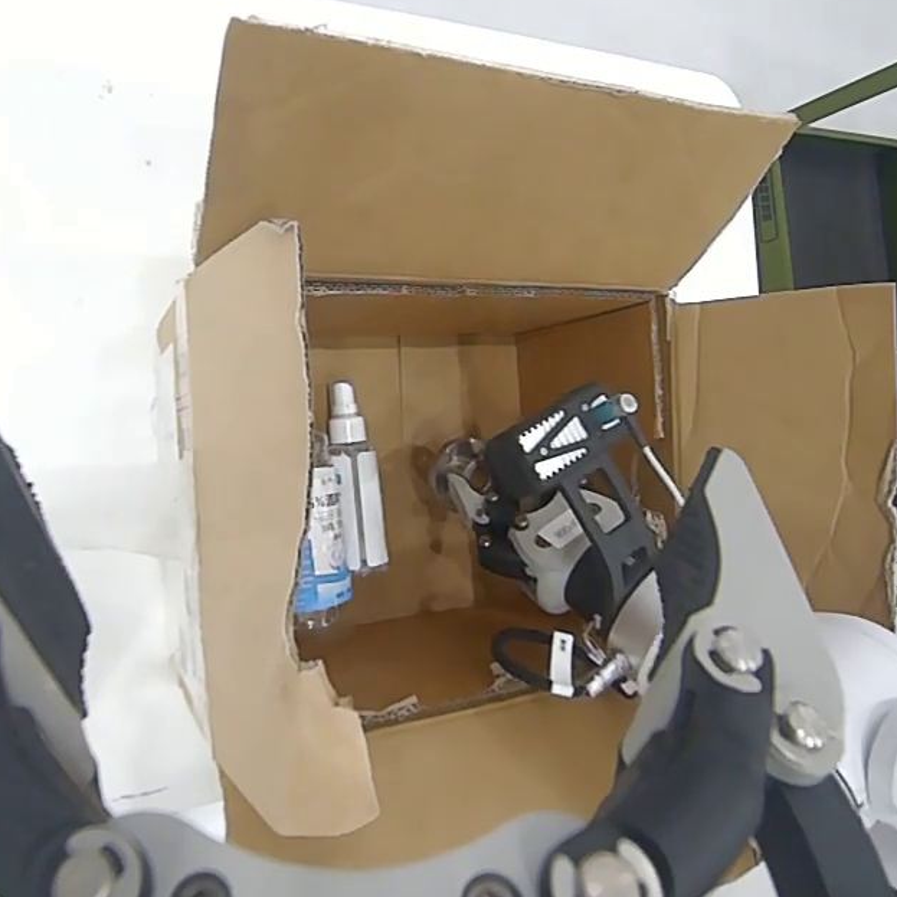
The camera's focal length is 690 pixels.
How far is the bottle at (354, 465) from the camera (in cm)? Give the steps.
True size ≈ 13.8 cm
Opposite edges: (339, 382), (374, 572)
Size in pixels = sqrt((374 - 339)^2 + (572 - 382)^2) = 193 px
Distance from the camera = focal length * true size / size in pixels = 690 * 13.8 / 193 = 49.3 cm
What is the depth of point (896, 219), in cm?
106.7
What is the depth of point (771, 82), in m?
1.599
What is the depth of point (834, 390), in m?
0.394
